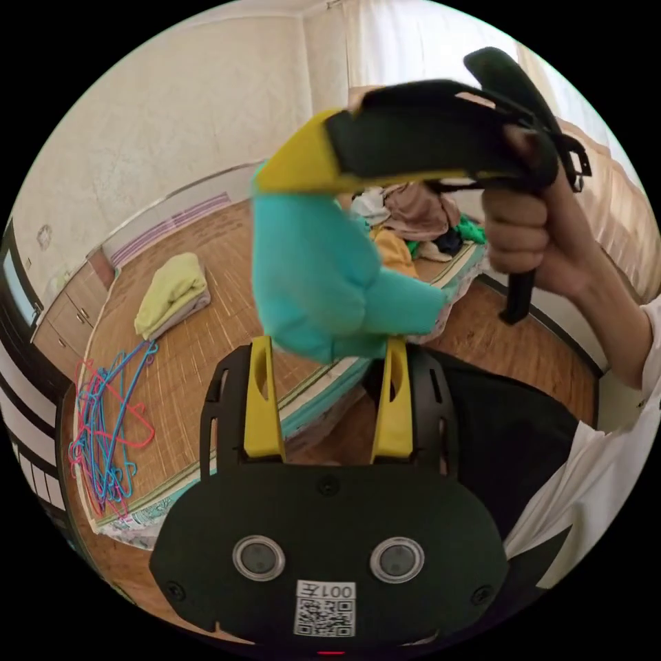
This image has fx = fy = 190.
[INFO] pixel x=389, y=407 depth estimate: 7.6 centimeters.
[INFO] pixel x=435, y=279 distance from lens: 49.5 centimeters.
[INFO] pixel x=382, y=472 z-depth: 4.9 centimeters.
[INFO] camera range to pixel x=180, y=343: 39.9 centimeters.
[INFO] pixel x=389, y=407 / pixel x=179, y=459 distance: 38.3 centimeters.
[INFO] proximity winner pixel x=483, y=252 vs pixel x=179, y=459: Pixel x=179, y=459.
